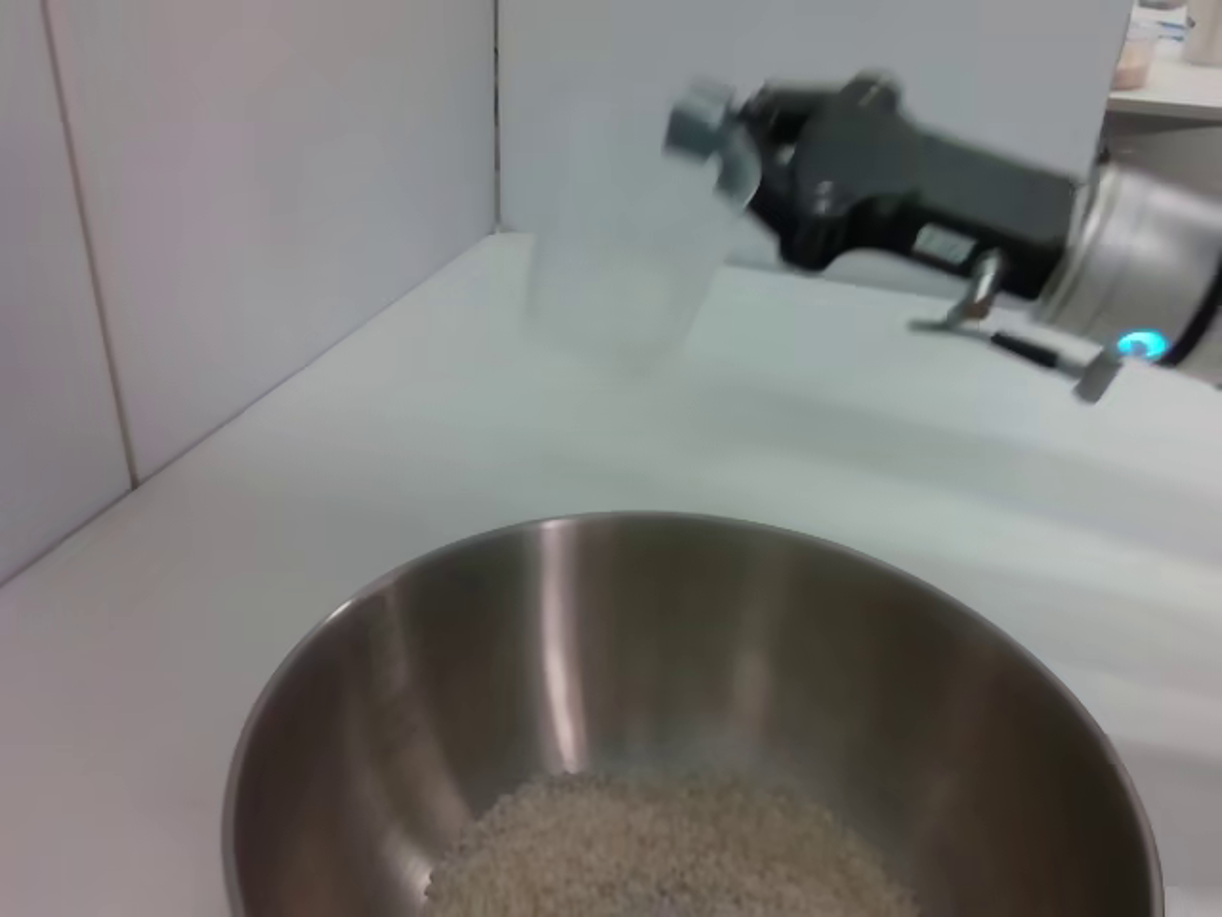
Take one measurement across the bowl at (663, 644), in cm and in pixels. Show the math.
Actual size ≈ 22.1 cm
Edges: (251, 715), (1087, 715)
Size in pixels = 1087 - 251 = 836 px
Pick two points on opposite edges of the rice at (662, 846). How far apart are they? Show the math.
Actual size ≈ 12.7 cm
Edges: (457, 846), (863, 846)
Size in pixels = 863 - 457 = 406 px
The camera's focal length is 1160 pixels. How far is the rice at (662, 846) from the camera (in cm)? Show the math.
Distance from the camera = focal length · actual size / size in pixels = 1160 · 12.7 / 406 = 36.3 cm
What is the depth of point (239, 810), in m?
0.267
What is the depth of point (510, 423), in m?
0.610
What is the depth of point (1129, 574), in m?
0.512
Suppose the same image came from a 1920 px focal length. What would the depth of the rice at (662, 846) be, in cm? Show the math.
Distance from the camera = focal length · actual size / size in pixels = 1920 · 12.7 / 406 = 60.1 cm
